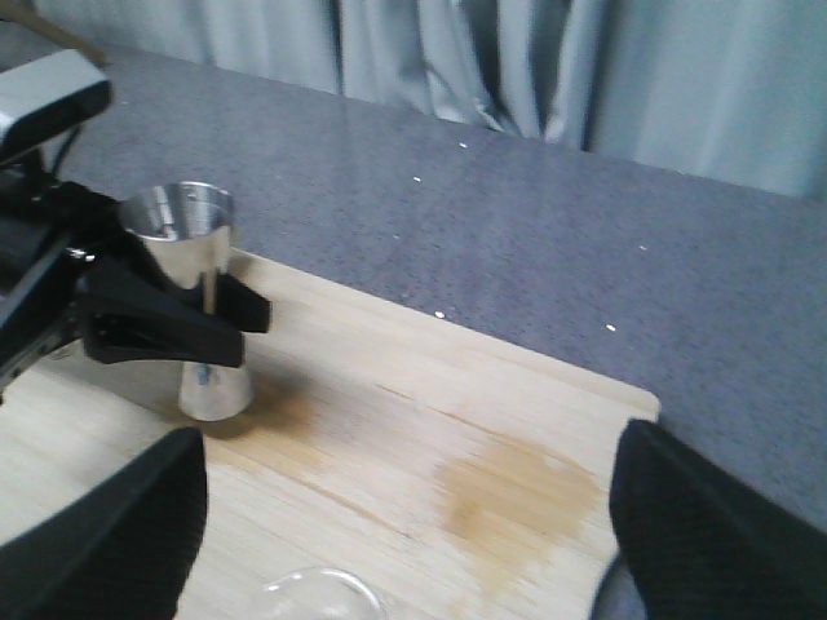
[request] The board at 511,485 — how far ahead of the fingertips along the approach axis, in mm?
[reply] Approximately 168 millimetres
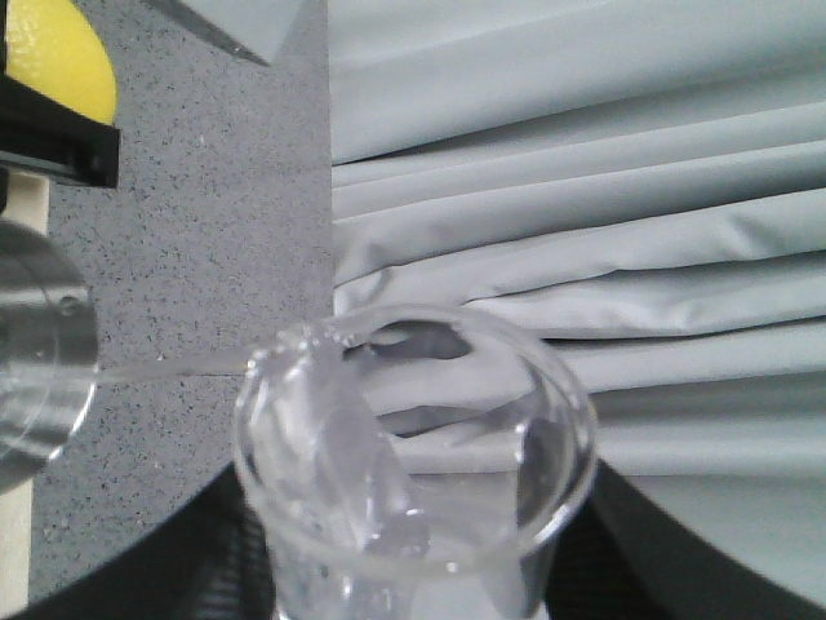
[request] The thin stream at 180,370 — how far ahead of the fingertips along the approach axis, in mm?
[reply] Approximately 239 millimetres
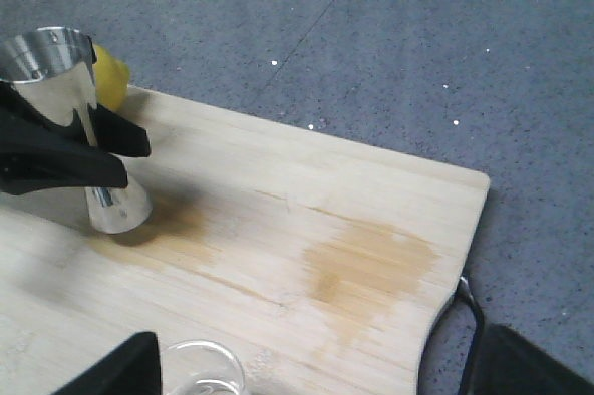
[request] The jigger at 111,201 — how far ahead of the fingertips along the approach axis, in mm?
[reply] Approximately 193 millimetres
